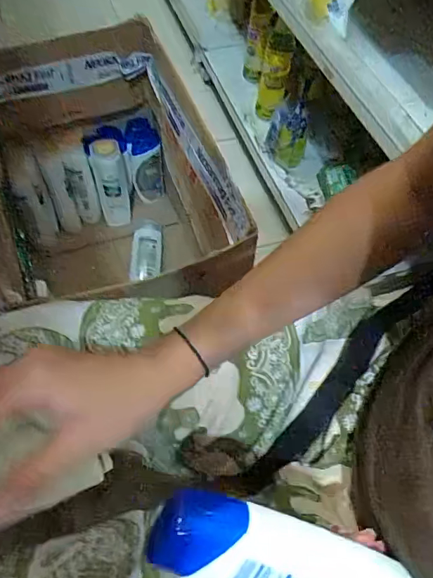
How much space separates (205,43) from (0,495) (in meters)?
1.474

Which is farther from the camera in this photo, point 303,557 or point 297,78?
point 297,78

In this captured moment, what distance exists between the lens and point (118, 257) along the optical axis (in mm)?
917

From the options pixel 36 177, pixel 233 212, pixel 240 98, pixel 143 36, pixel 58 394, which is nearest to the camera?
pixel 58 394

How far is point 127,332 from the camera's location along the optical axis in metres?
0.393

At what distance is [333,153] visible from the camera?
117.4cm

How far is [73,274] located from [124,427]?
0.636m

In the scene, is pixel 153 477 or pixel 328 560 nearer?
pixel 328 560

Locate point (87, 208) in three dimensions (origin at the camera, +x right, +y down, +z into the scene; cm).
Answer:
(-24.8, -15.5, 88.7)

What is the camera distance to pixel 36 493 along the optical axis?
25.9cm

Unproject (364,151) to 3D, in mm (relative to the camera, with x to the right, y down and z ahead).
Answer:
(379, -352, 1181)

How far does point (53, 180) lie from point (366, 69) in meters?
0.601

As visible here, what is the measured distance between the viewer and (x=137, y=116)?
32.83 inches

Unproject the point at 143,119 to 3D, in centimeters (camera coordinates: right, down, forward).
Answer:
(-13.3, -31.0, 84.6)

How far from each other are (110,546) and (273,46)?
3.888 feet

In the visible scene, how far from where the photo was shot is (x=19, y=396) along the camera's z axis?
26.0cm

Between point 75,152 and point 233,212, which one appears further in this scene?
point 75,152

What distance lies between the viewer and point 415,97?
0.829 metres

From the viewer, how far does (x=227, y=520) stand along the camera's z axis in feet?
0.811

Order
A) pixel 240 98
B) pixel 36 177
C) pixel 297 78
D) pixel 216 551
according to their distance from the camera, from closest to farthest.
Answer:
pixel 216 551 < pixel 36 177 < pixel 297 78 < pixel 240 98

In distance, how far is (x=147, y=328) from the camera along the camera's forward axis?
398mm

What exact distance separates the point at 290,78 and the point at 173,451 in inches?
40.96

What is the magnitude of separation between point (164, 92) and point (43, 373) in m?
0.540
